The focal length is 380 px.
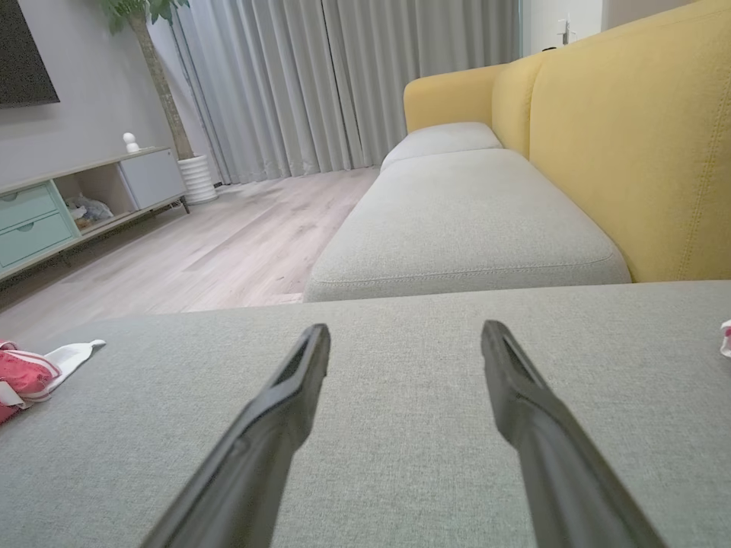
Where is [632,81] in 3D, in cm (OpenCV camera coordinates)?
(44.5, -32.3, 60.5)

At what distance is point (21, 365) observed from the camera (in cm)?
41.6

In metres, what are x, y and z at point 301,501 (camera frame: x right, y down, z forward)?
(-0.042, 0.146, 0.234)

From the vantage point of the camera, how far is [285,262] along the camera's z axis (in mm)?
1766

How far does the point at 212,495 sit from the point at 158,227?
3.169m

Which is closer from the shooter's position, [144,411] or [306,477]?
[306,477]

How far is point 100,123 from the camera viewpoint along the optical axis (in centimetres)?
284.5

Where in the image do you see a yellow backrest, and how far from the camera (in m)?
[712,151], 0.433 m

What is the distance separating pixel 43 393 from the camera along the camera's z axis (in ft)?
1.312

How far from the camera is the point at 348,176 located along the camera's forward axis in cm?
343.3

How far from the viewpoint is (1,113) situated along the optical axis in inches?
88.04

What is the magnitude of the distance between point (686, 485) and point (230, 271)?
5.857ft

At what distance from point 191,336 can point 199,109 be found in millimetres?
4027

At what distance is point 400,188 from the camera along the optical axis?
1.058 m

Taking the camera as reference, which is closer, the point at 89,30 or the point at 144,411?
the point at 144,411

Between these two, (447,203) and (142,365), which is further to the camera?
(447,203)

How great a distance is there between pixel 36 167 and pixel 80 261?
0.610 m

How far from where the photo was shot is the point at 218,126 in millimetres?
3920
